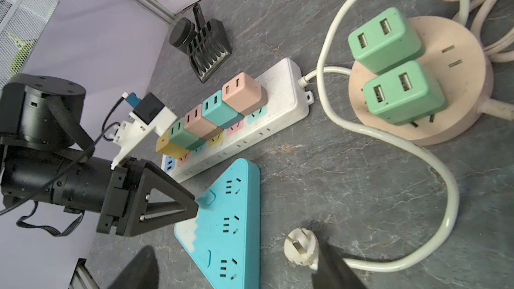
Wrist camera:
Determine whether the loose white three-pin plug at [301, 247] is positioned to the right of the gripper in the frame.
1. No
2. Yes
2.
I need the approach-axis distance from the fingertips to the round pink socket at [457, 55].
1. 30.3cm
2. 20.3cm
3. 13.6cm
3.
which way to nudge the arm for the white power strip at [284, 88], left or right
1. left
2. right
2.
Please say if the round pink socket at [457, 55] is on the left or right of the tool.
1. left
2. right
2.
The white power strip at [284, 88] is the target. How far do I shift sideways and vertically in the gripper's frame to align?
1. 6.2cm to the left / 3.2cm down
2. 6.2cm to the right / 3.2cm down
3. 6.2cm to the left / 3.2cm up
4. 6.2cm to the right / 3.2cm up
2.
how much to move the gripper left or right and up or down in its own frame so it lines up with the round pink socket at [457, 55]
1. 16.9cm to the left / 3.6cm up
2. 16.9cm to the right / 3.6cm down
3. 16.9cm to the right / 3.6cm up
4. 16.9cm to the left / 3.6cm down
3.
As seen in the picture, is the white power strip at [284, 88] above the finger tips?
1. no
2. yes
2.
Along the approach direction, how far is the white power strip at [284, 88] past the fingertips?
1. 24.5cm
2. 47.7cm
1.
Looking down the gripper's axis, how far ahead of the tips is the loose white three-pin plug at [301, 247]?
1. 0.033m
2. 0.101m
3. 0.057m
2.
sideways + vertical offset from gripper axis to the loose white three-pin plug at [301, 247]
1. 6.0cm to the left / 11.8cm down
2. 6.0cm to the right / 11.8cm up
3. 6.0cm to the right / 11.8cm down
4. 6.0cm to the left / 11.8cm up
3.
